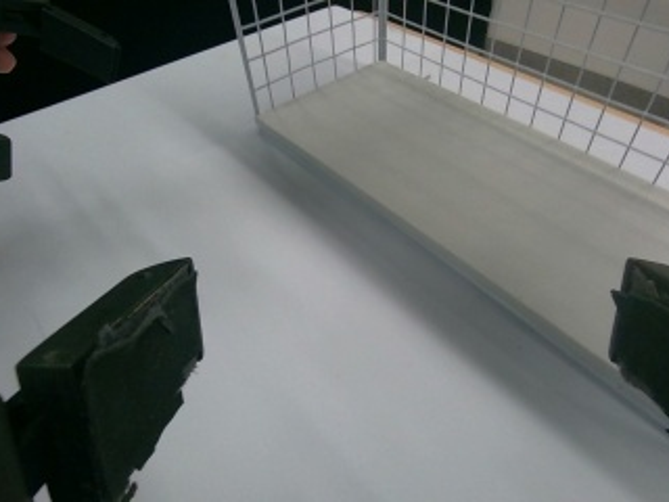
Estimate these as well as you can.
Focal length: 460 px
**Question:** What's the camera depth reading for the spot at (x=109, y=396)?
(A) 2.4 cm (B) 6.3 cm (C) 3.9 cm (D) 10.4 cm
**Answer:** (B) 6.3 cm

**Question:** How far away does the spot at (x=266, y=373) sit from the point where this was shot?
(A) 25.3 cm (B) 40.0 cm (C) 63.3 cm (D) 100.2 cm
**Answer:** (A) 25.3 cm

**Question:** Say the depth of the spot at (x=124, y=318).
(A) 11.2 cm (B) 6.9 cm
**Answer:** (B) 6.9 cm

**Question:** Can you estimate how far the spot at (x=473, y=245) is from the spot at (x=109, y=396)?
(A) 12.9 cm (B) 24.8 cm
**Answer:** (B) 24.8 cm

**Question:** i need the depth for the spot at (x=440, y=176)
(A) 32.8 cm (B) 58.5 cm
**Answer:** (A) 32.8 cm

**Question:** Please report the distance between the lens and the spot at (x=473, y=245).
(A) 28.0 cm (B) 46.3 cm
**Answer:** (A) 28.0 cm

**Question:** what's the real distance the spot at (x=548, y=222) to the spot at (x=440, y=176)
(A) 17.2 cm (B) 74.6 cm (C) 35.9 cm (D) 8.3 cm
**Answer:** (D) 8.3 cm

